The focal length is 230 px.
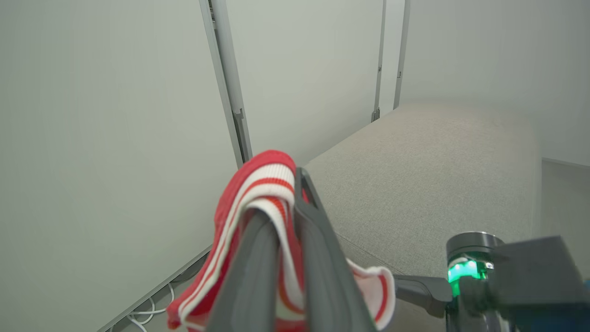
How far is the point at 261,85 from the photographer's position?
2.538 ft

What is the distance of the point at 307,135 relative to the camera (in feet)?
3.456

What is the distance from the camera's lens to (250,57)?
27.95 inches

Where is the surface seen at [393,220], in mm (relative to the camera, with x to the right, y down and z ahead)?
(193, 121, 437)

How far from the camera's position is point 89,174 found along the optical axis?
479 mm

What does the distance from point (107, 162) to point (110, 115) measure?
0.345 ft

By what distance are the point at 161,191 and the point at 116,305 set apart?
1.104 feet

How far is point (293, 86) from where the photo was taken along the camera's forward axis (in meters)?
0.892

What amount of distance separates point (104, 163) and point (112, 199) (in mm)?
94

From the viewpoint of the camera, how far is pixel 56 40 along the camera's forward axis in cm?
38.6

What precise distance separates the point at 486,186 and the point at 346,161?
0.325 m

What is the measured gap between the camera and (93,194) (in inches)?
19.41

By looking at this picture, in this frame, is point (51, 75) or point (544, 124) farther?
point (544, 124)

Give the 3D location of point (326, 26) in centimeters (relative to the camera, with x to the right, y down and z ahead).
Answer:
(13.4, -55.1, 93.5)

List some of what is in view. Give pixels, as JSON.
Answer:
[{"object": "red-and-white band", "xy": [258, 180]}]

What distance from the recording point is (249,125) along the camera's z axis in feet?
2.572

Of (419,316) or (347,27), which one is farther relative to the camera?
(347,27)
